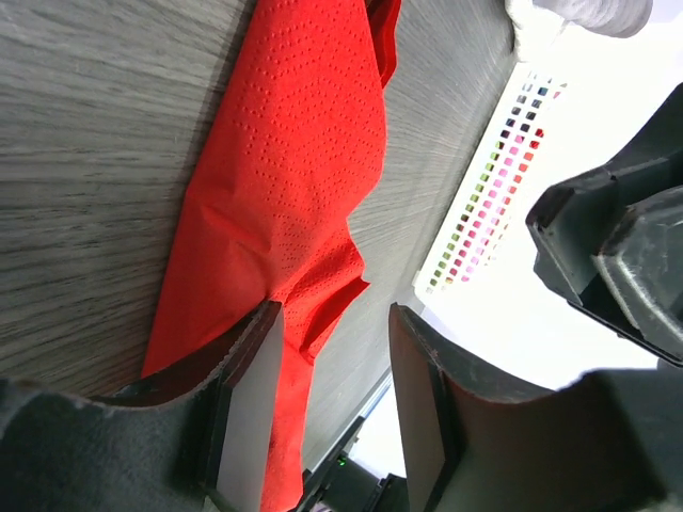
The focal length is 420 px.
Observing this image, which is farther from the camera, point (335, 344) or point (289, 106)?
point (335, 344)

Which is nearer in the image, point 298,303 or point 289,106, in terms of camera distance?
point 289,106

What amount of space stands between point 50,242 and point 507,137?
377 mm

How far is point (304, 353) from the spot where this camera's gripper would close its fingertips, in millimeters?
35

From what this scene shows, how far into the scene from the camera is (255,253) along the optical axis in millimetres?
111

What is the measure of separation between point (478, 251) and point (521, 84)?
5.98 inches

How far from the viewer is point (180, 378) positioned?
78 millimetres

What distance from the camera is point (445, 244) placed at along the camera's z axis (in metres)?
0.418

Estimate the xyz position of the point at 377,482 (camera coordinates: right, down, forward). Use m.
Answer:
(0.044, 0.281, 0.521)

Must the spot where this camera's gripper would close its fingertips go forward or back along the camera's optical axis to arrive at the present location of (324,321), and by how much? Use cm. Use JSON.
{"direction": "forward", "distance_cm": 2.9}

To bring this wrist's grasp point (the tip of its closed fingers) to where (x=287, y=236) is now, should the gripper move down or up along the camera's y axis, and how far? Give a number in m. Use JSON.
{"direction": "up", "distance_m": 0.024}

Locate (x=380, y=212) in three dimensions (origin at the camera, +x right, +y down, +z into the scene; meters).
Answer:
(0.021, -0.025, 0.235)

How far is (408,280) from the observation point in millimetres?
424

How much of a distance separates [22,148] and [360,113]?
0.261ft

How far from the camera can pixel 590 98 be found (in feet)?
1.092

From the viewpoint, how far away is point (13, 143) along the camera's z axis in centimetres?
6.0

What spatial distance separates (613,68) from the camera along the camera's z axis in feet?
1.054

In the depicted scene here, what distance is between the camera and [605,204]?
0.131 metres

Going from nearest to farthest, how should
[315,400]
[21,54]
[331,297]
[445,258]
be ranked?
1. [21,54]
2. [331,297]
3. [315,400]
4. [445,258]

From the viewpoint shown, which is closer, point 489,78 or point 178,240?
point 178,240

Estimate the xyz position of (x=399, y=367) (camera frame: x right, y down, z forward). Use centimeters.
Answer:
(1.6, 3.0, 11.5)

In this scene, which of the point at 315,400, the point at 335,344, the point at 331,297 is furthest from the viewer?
the point at 315,400

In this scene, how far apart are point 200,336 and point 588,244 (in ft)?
0.410

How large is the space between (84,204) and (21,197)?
0.035 ft

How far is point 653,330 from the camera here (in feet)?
0.423

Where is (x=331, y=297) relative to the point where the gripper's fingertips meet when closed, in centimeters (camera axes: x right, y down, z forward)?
(-0.1, -0.2, 2.8)

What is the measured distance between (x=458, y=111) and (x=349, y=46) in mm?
201
